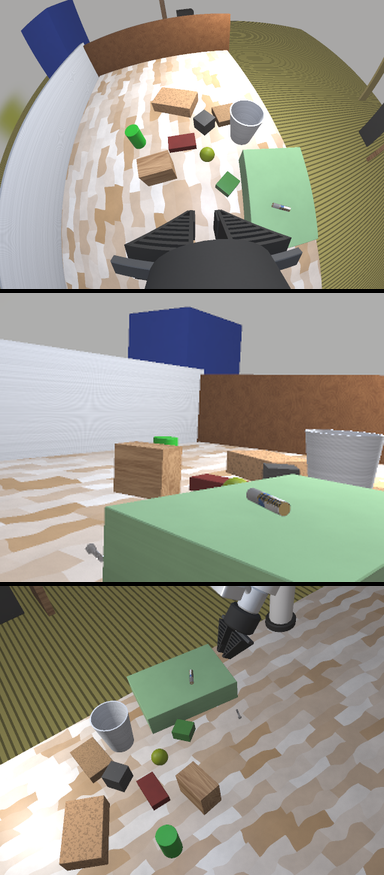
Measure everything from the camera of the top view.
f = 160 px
The battery at pixel (281, 207) has a depth from the camera of 0.271 m.
From the battery at pixel (281, 207) to the box at pixel (280, 188) it is 0.047 m.
The distance of the ball at pixel (207, 154) from the block at pixel (227, 183) is about 0.089 m.
Between the box at pixel (280, 188) and the ball at pixel (207, 154), the more distant from the lens is the ball.
In this photo, of the cup at pixel (245, 116) and the block at pixel (227, 183), the one closer to the camera is the block.
Between the cup at pixel (245, 116) and pixel (72, 194), the distance is 0.597 m.
From where the picture was taken, pixel (224, 62) is about 0.676 m away.
Of pixel (149, 48) and pixel (72, 194), the camera is closer to pixel (72, 194).
